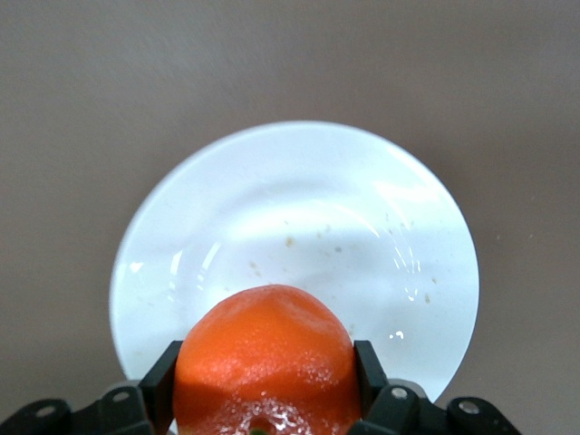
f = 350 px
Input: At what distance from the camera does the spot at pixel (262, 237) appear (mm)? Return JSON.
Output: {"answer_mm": 235}
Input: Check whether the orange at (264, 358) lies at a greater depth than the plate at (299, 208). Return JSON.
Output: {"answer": false}
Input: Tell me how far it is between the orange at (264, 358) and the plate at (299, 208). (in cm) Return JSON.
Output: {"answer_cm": 12.4}
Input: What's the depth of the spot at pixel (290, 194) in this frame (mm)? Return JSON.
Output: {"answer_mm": 228}
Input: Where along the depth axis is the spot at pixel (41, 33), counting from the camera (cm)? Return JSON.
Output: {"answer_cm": 20.3}
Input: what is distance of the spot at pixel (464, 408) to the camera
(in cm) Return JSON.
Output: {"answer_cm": 10.0}
